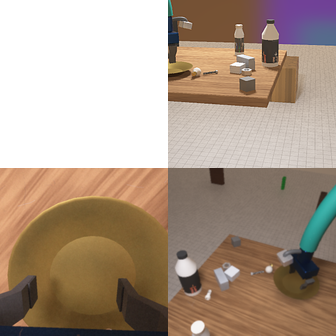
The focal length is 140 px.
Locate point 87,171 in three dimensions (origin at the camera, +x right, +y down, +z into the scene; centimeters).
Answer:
(0.4, -7.8, 13.9)

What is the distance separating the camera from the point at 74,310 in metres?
0.18

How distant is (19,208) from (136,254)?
5.20 inches

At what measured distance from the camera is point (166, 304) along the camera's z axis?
153mm

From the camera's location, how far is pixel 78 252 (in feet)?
0.52

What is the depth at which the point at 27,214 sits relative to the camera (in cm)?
15.1

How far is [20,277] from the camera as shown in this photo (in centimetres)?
15.1

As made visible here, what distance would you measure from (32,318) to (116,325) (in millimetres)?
99

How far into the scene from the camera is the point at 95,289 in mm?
169

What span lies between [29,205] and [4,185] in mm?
30

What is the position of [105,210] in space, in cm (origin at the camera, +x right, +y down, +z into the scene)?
(1.9, -3.8, 13.1)

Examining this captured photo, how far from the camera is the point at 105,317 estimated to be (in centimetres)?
17.7

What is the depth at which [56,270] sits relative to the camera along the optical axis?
6.43 inches

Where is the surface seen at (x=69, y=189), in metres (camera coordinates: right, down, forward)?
(-0.015, -0.063, 0.144)

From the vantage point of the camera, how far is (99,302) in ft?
0.57
